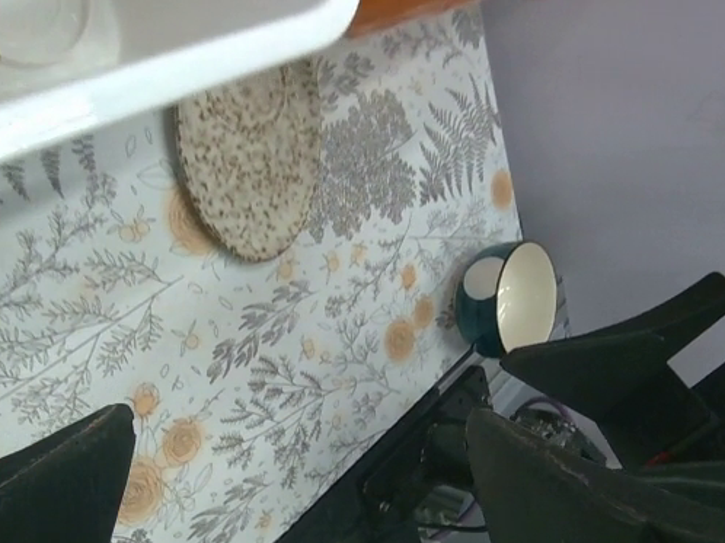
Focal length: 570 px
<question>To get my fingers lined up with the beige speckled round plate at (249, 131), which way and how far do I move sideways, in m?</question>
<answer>Just about 0.036 m left.</answer>
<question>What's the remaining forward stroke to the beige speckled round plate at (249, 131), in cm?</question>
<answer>26.3 cm ahead.</answer>
